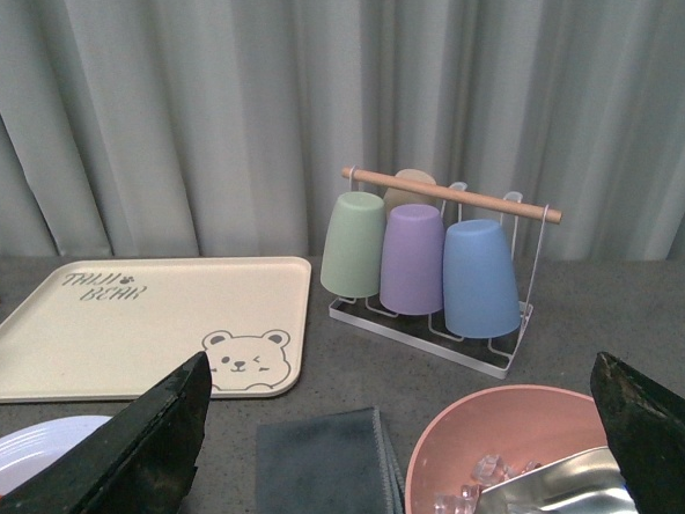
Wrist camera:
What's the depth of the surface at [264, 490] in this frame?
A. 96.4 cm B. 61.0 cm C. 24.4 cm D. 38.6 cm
D
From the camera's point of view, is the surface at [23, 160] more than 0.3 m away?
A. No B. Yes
B
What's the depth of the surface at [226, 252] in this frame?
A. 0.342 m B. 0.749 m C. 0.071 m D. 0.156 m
B
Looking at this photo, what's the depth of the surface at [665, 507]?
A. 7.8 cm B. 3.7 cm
A
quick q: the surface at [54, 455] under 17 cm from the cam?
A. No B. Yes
A
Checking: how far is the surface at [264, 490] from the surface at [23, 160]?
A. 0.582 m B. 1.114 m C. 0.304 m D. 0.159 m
A
